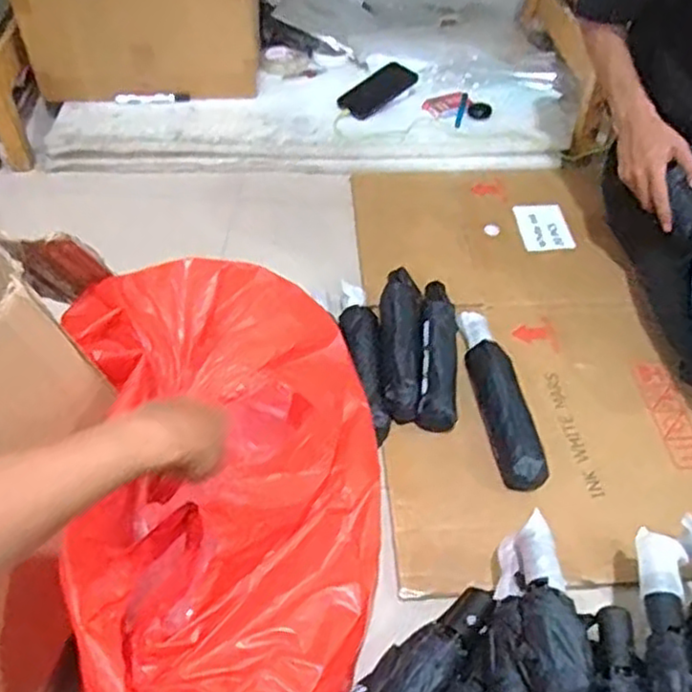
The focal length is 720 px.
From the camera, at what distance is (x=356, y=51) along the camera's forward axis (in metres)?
1.505

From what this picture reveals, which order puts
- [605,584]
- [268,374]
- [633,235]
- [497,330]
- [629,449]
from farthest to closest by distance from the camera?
[633,235] > [497,330] > [629,449] > [605,584] > [268,374]

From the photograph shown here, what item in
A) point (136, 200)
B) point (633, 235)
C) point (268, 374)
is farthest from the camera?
point (136, 200)

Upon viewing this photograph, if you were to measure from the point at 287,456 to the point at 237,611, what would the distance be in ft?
0.472

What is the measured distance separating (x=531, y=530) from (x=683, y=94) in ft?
2.196

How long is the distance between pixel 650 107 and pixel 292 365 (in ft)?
2.241

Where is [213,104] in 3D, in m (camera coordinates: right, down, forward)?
(-0.263, -0.479, 1.422)

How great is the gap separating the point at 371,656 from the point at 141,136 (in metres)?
1.023

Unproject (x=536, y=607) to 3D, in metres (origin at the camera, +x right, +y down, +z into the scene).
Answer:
(0.184, 0.252, 0.691)

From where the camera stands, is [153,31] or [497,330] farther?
[153,31]

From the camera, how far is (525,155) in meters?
1.363

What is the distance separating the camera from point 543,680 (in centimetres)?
65.1

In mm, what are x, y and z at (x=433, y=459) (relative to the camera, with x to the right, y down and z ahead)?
(116, 150, 951)

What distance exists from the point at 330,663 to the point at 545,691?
7.65 inches

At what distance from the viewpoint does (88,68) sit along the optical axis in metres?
1.428

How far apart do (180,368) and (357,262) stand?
493 mm

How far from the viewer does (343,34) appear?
4.977 ft

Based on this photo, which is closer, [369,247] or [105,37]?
[369,247]

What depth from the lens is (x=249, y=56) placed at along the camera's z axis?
140.0cm

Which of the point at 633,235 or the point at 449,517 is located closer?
the point at 449,517

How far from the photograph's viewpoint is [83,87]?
145.8 centimetres

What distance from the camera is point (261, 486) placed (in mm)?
664

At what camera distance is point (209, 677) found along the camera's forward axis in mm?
617
